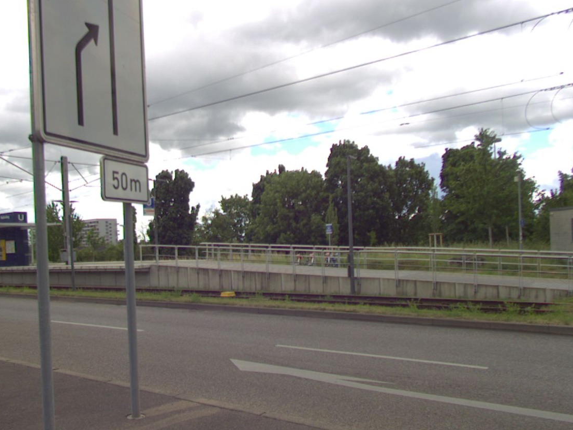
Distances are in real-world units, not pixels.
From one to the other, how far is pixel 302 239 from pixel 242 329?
113 ft

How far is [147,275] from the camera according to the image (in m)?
23.5

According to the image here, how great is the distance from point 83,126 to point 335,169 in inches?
1625

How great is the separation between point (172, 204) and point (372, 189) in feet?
83.3

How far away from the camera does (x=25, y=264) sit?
32.6 metres

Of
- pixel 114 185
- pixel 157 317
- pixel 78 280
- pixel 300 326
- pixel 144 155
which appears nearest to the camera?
pixel 114 185

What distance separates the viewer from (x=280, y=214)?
4348 centimetres

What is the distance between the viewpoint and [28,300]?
16.9 m

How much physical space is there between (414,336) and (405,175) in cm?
4240

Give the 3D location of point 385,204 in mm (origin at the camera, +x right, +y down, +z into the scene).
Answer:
(8103, -788, 44289)

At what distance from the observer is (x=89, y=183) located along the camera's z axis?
3132 cm

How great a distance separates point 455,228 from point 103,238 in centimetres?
3186

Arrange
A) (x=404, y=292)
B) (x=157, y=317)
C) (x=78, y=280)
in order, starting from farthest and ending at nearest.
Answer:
(x=78, y=280) → (x=404, y=292) → (x=157, y=317)

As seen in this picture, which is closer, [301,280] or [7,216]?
[301,280]

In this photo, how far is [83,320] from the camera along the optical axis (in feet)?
37.3

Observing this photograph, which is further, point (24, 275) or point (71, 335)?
point (24, 275)

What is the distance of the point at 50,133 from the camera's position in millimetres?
3279

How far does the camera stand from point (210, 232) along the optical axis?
140 ft

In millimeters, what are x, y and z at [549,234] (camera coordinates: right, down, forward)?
(17636, 1371, 37483)

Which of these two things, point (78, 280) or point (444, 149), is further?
point (444, 149)

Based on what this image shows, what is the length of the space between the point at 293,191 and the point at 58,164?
20519 millimetres

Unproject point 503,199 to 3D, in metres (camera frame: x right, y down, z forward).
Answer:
(12.24, -0.82, 31.46)

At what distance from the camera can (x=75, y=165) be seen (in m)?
30.6
